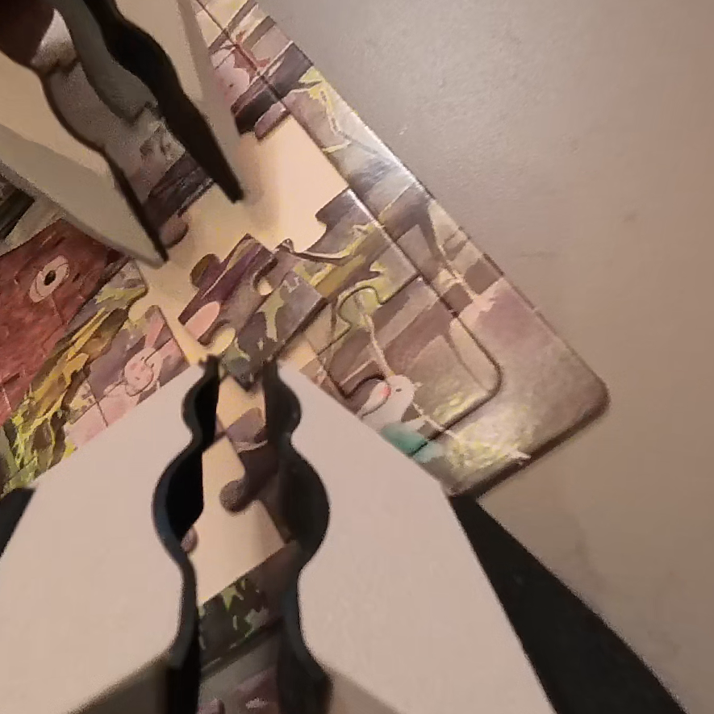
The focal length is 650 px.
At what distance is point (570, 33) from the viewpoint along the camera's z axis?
169mm

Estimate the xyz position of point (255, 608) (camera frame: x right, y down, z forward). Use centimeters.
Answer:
(-2.6, 6.2, 14.9)

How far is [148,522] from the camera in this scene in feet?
0.271

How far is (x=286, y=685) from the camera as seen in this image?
138mm

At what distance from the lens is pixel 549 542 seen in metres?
0.134

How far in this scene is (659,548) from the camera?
128 millimetres

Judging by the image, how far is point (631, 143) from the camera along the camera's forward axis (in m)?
0.155

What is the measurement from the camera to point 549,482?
138mm

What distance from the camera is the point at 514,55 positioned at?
0.172 metres

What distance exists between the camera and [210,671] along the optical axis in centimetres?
14.8
